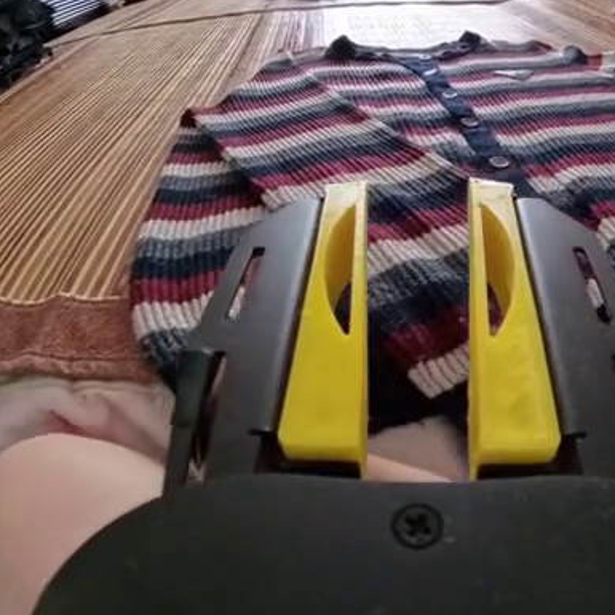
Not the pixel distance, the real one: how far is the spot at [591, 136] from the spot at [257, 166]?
about 45.0 cm

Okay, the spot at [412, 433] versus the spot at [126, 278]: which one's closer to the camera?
the spot at [412, 433]

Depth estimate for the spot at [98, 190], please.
about 55.5 cm

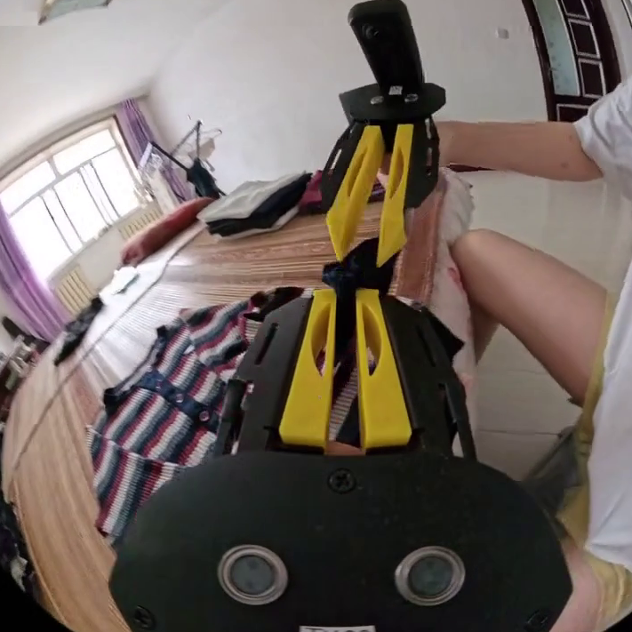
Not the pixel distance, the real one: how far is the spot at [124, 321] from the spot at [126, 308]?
about 15.9 cm

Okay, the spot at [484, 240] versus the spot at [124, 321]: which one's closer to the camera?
the spot at [484, 240]

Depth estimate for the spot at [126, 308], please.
about 123.0 cm

